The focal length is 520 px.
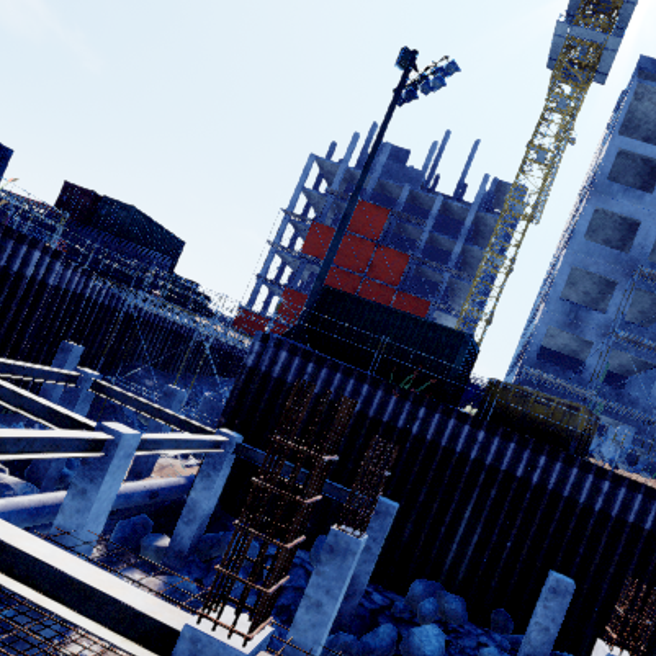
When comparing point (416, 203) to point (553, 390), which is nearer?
point (553, 390)

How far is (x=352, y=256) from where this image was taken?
193 ft

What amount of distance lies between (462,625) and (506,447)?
5.40 meters

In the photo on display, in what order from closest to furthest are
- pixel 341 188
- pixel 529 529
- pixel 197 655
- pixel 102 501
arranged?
pixel 197 655
pixel 102 501
pixel 529 529
pixel 341 188

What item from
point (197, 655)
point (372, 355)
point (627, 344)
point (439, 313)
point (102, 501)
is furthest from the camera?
point (439, 313)

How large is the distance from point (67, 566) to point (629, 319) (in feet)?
133

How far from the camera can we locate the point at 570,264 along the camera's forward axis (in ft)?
103

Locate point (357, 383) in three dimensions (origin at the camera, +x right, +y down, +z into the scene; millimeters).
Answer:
(1019, 1878, 17127)

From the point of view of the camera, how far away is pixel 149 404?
640 inches

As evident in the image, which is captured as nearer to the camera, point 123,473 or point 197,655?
point 197,655

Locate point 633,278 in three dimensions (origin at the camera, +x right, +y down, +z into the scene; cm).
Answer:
(1855, -297, 3024)

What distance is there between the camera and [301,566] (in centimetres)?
1489

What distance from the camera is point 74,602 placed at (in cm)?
485

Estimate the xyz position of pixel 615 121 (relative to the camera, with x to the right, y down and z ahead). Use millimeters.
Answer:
(20115, -14219, 36208)

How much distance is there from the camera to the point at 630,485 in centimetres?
1433

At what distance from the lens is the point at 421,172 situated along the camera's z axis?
6531 centimetres

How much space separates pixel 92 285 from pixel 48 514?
17966 millimetres

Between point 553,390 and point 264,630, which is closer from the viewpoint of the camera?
point 264,630

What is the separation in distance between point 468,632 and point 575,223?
29.4m

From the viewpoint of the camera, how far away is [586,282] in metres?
34.0

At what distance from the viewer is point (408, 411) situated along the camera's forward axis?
16422 millimetres

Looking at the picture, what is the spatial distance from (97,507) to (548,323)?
27590 millimetres

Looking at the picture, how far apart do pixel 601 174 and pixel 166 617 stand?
35318 millimetres
